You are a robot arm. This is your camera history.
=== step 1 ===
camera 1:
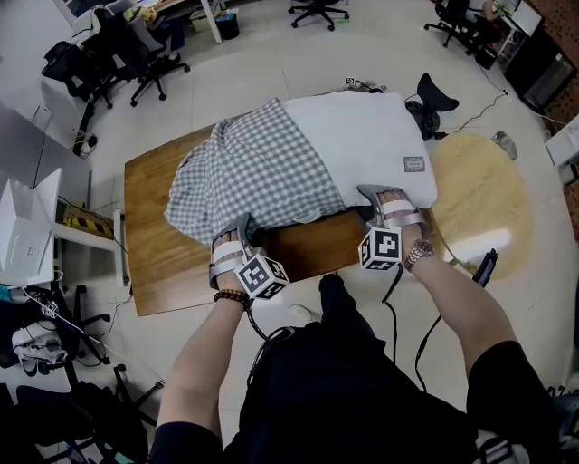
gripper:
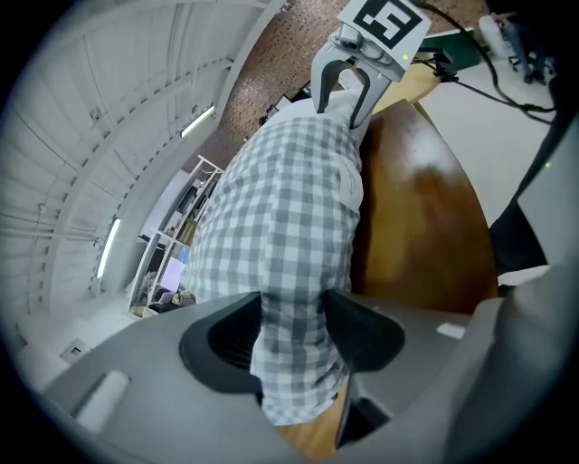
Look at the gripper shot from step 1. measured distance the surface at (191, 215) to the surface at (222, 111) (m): 2.81
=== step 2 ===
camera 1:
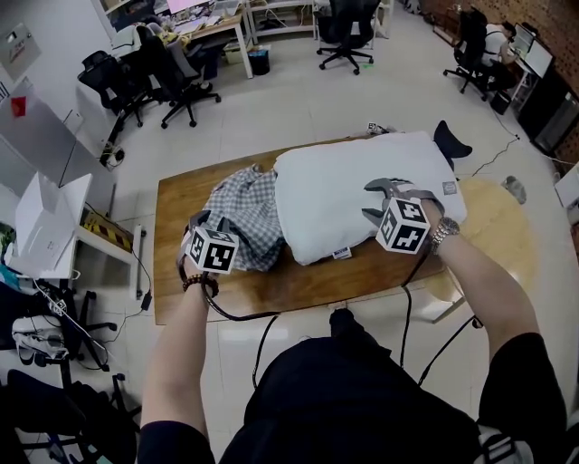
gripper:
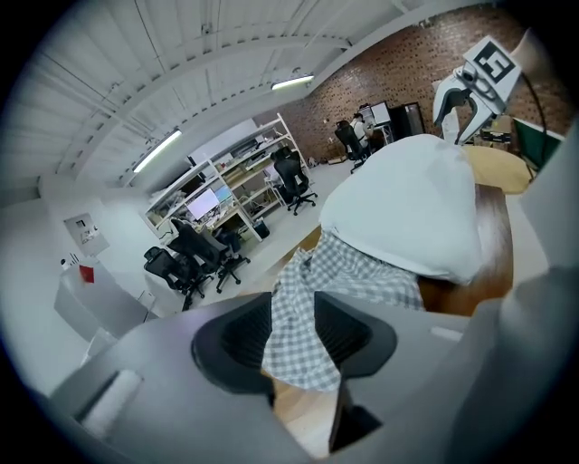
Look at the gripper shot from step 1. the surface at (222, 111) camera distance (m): 2.80
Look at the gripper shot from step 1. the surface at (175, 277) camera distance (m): 1.82
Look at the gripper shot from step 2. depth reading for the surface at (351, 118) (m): 2.64
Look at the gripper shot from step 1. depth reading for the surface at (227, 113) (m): 2.90
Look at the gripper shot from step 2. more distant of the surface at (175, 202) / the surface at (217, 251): surface at (175, 202)
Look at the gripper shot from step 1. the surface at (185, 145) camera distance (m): 2.63
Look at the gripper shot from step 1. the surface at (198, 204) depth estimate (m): 2.75
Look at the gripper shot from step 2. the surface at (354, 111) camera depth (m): 2.48
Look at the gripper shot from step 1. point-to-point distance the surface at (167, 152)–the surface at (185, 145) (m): 0.56
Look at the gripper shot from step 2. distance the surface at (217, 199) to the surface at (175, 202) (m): 1.04
